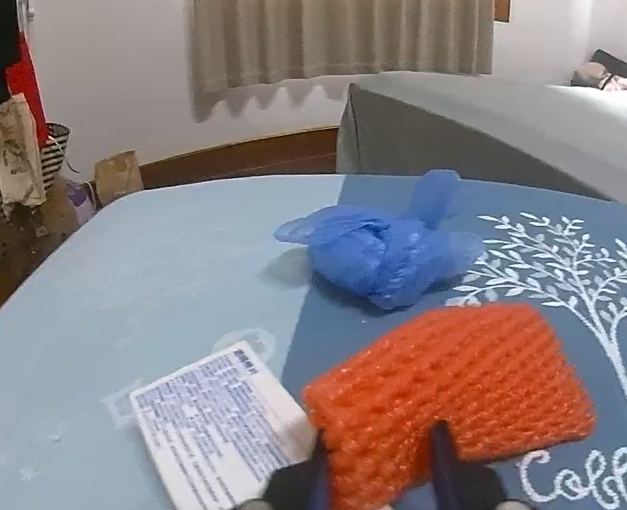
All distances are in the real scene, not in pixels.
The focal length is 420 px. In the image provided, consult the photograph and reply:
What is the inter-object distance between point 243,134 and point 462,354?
2073mm

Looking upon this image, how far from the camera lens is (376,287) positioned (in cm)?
21.7

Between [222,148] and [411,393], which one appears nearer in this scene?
[411,393]

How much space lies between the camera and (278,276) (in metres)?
0.268

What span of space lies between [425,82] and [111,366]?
4.503 feet

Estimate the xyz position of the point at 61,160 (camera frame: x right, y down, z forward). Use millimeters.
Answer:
(-980, -402, 1384)

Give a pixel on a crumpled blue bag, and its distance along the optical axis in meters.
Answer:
(382, 255), 0.217 meters

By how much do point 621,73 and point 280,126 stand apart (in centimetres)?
222.3

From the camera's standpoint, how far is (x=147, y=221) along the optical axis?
374 millimetres

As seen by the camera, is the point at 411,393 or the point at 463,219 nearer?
the point at 411,393

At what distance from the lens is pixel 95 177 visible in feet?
6.041

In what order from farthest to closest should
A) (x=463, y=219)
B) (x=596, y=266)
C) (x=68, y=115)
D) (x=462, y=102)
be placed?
(x=68, y=115) > (x=462, y=102) > (x=463, y=219) > (x=596, y=266)

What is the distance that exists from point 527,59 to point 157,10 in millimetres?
2109

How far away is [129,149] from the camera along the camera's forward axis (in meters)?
1.904

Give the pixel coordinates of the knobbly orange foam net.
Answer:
(450, 377)

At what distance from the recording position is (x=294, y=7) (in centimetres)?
173.1

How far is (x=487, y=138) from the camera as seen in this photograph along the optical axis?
851 millimetres

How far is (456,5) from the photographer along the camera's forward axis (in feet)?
6.129

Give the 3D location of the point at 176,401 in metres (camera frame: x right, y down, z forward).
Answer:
(-0.052, 0.051, 0.142)
